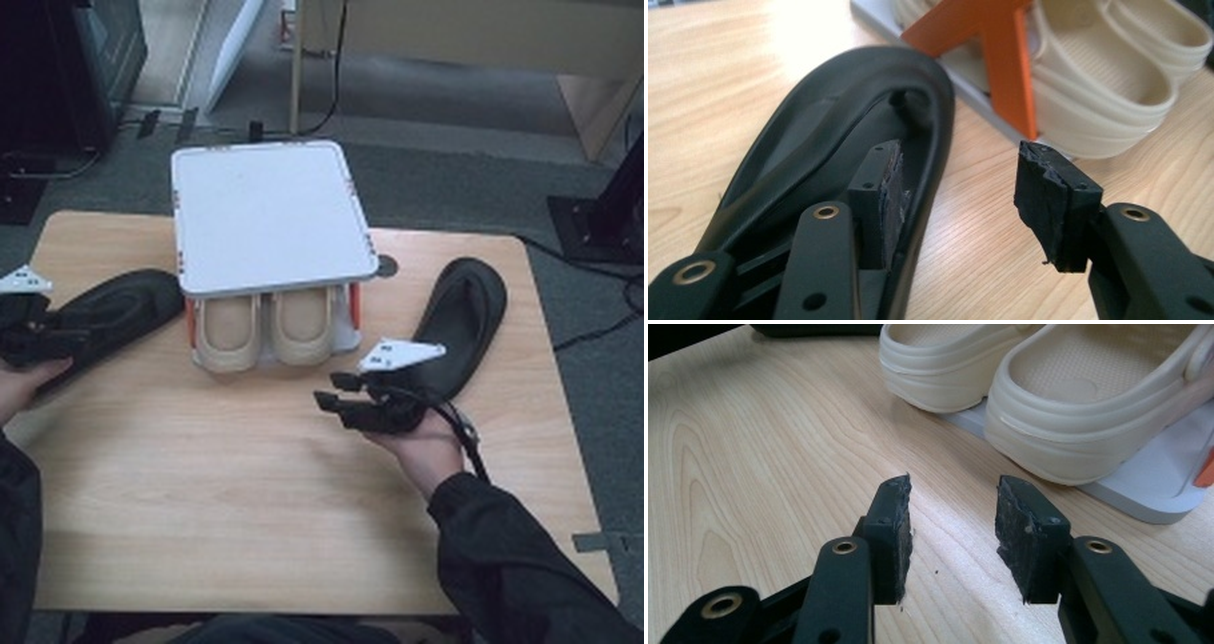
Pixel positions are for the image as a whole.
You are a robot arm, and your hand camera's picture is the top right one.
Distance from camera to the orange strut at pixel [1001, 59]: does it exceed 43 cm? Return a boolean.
False
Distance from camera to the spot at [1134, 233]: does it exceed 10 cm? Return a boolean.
False
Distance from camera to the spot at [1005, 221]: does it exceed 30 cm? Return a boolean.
False
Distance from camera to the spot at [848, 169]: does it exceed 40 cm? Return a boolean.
False
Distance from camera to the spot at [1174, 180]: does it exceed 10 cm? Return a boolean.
True
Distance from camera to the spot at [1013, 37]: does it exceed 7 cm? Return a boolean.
True
